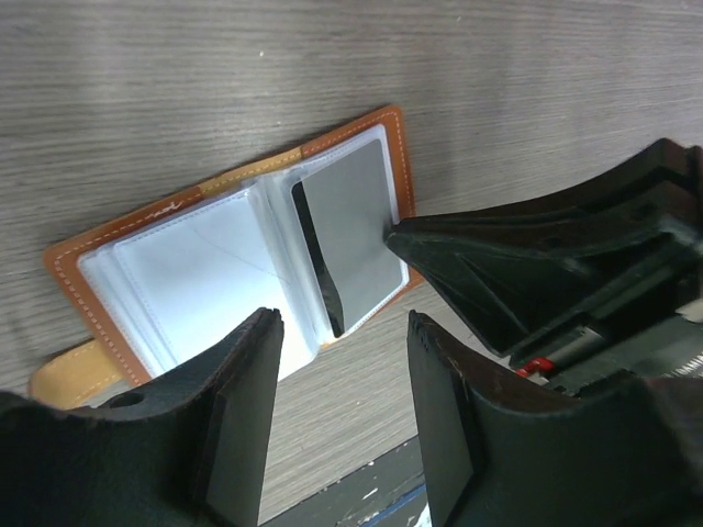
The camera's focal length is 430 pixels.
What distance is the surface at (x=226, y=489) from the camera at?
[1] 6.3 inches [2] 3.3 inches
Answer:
[2] 3.3 inches
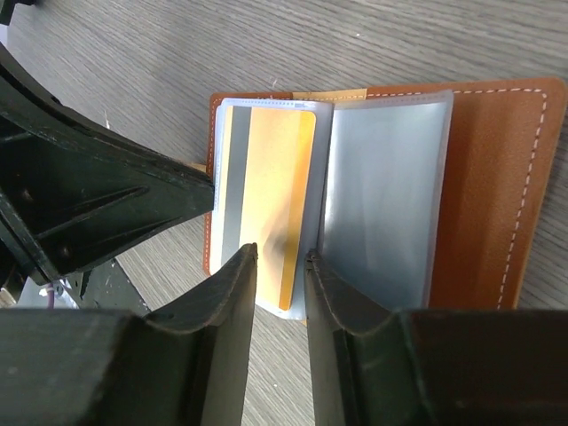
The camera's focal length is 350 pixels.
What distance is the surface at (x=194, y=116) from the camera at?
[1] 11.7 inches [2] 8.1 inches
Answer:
[2] 8.1 inches
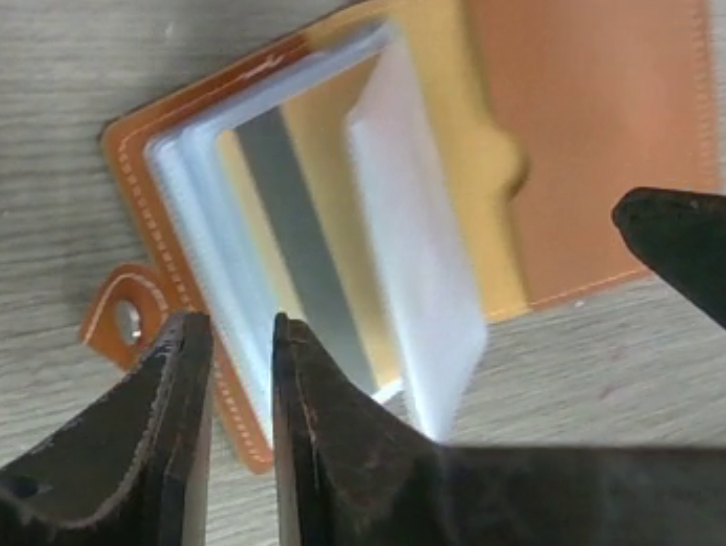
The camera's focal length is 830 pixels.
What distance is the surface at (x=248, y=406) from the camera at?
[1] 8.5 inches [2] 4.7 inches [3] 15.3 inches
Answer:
[1] 8.5 inches
